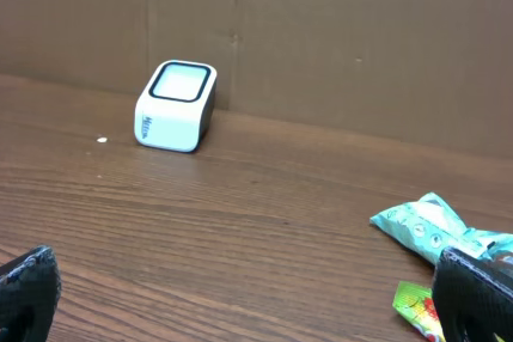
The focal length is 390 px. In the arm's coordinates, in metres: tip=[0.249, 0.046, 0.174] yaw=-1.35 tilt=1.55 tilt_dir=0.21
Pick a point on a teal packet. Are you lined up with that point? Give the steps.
Teal packet: at (421, 223)
Spot straight below the gripper: below the picture
Offset right in the picture ≈ 0.178 m
Offset up in the picture ≈ 0.215 m
Picture right, in the arm's axes = (cos(yaw), sin(yaw)) = (cos(-1.35), sin(-1.35)) = (0.219, -0.976)
Picture up, in the arm's axes = (-sin(yaw), cos(yaw)) = (0.976, 0.219)
Move = offset right × picture right + offset up × picture up = 0.178 × (0.219, -0.976) + 0.215 × (0.976, 0.219) = (0.249, -0.127) m
Target = tip + move = (0.249, 0.046) + (0.249, -0.127) = (0.498, -0.081) m
Distance to move = √(0.249² + (-0.127)²) = 0.280 m
Lined up (within 0.02 m)? 0.280 ≥ 0.02, so no
